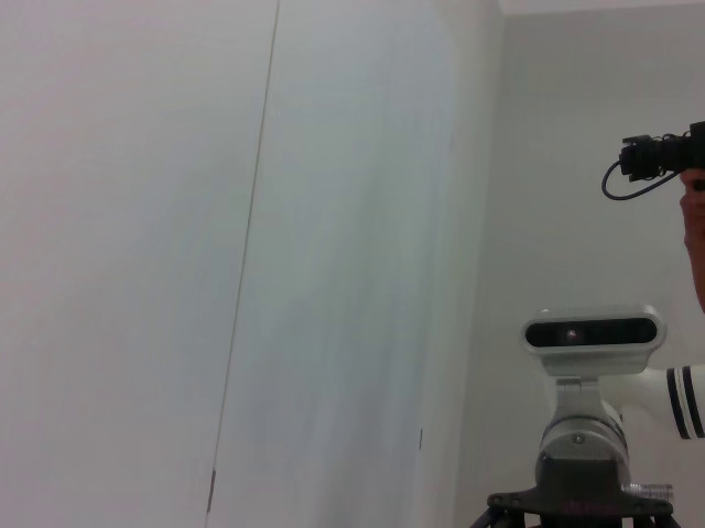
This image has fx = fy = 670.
### Checking: how far is the surface at <80, 150> from my camera right now, in centimeters? Return JSON.
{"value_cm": 53.4}

### Judging from the image, how far is the surface at <427, 108> from the surface at <335, 371>, in centimeters? Return JSON.
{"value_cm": 59.1}

### Find how much deeper the surface at <316, 377> is than the surface at <143, 321> in this image. [centimeters] Return JSON.
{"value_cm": 32.2}

### Of the surface at <335, 371> and the surface at <484, 242>, which one is farther from the camera? Return JSON.
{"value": "surface at <484, 242>"}

### between the surface at <427, 108> and the surface at <109, 111> which is further from camera
Return JSON.
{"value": "surface at <427, 108>"}

